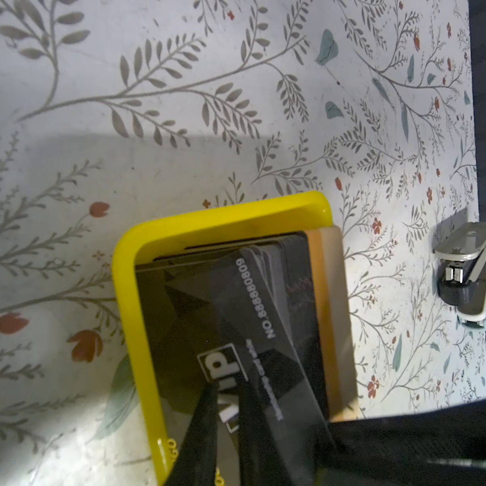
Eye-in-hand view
fingertips to the stapler along approach axis: 187 mm
the stapler lateral offset from jaws: right 265 mm
